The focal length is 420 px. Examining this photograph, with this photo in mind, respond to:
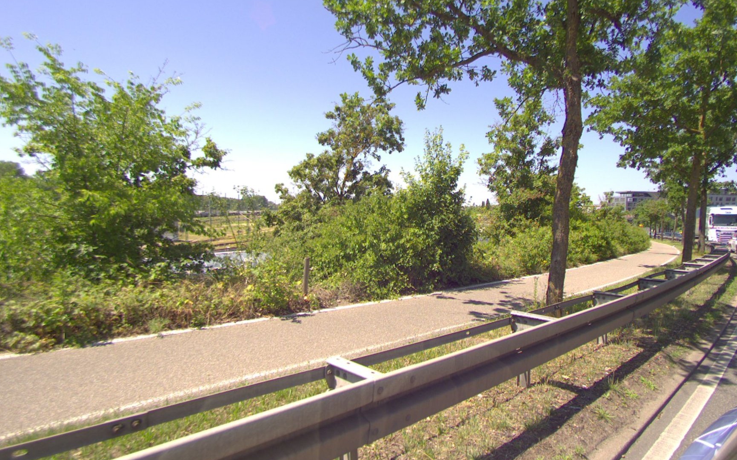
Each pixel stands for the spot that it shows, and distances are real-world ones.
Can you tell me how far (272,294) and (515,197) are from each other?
13826mm

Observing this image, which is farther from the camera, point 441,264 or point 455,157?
point 455,157

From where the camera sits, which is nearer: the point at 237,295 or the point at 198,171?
the point at 237,295

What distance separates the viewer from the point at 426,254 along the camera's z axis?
27.9ft

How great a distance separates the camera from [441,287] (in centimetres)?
863

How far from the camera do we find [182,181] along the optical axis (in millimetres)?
8680

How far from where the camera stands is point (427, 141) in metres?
9.60

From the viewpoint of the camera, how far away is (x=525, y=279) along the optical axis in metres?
10.3

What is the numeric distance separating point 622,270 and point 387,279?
31.3ft

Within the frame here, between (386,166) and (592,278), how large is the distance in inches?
349

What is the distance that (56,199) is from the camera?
6416mm

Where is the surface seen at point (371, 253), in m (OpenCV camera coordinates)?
(0.06, 0.42, 7.79)

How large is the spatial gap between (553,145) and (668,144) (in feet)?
16.3

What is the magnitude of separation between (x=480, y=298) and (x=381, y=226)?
7.35 ft

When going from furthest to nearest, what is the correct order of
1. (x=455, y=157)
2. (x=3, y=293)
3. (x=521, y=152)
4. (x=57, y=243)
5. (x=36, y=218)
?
(x=521, y=152)
(x=455, y=157)
(x=57, y=243)
(x=36, y=218)
(x=3, y=293)

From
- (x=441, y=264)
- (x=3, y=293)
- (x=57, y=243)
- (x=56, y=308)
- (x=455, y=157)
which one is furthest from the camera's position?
(x=455, y=157)

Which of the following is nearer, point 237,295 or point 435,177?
point 237,295

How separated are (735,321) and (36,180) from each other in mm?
11048

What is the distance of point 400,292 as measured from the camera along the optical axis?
783 cm

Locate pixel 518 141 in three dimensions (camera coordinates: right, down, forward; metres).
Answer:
(6.17, -3.49, 17.33)

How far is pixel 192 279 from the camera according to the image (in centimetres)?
664

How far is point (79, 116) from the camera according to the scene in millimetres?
6158

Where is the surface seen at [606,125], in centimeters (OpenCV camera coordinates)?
(713, -303, 1264)
